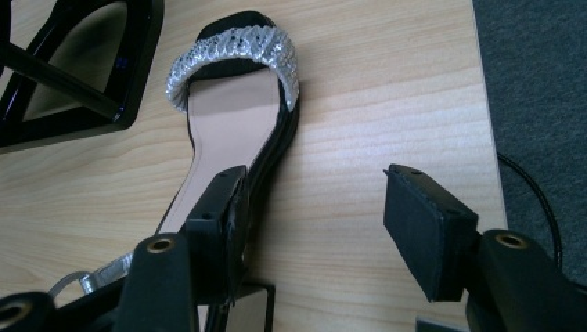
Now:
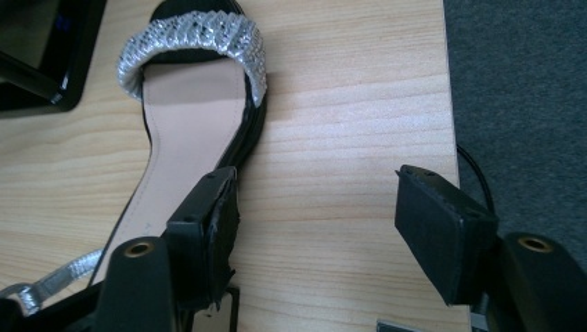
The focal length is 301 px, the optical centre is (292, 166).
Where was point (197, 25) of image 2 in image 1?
[235, 38]
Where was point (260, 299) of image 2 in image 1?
[295, 296]
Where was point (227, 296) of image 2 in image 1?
[261, 293]
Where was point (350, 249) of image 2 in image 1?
[385, 244]
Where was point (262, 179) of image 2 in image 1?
[296, 179]
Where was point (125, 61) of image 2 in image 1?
[173, 77]
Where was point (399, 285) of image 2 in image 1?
hidden
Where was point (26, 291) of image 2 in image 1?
[86, 278]
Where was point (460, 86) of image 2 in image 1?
[507, 97]
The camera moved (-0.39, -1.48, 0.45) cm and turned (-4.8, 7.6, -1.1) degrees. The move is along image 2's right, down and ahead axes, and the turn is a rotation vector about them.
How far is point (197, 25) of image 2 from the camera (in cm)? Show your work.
In image 1: (235, 38)
Lens distortion: small
With the camera's turn undone = (235, 38) rotated by (4.8, -7.6, 1.1) degrees = (192, 0)
Shift in y = 0 − 25 = -25 px
Pixels from centre = 0 − 166 = -166 px
Depth = (focal length × move down − pixels from centre × move ahead) ÷ shift = (301 × (-1.48) − (-166) × 0.45) ÷ (-25) = (-445.48 − (-74.7)) ÷ (-25) = -370.78 ÷ (-25) = 14.8 cm
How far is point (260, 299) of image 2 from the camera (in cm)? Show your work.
In image 1: (295, 296)
Lens distortion: small
With the camera's turn undone = (295, 296) rotated by (4.8, -7.6, 1.1) degrees = (253, 268)
Shift in y = 268 − 299 = -31 px
Pixels from centre = 268 − 166 = 102 px
Depth = (focal length × move down − pixels from centre × move ahead) ÷ shift = (301 × (-1.48) − 102 × 0.45) ÷ (-31) = (-445.48 − 45.9) ÷ (-31) = -491.38 ÷ (-31) = 15.9 cm
